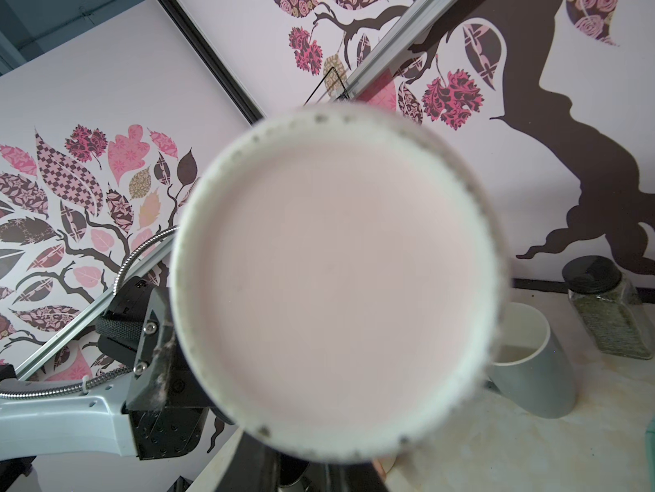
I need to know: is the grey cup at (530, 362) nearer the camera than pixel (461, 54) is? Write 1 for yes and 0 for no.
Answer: 1
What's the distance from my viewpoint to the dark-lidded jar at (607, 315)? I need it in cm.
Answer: I'd say 31.9cm.
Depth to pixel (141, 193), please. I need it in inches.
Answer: I'd estimate 25.7in.
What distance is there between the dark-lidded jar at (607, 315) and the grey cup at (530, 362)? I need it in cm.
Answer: Just about 10.2cm.
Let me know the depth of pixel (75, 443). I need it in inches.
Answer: I'd say 10.0in.
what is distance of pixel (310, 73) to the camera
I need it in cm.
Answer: 54.8cm, roughly.
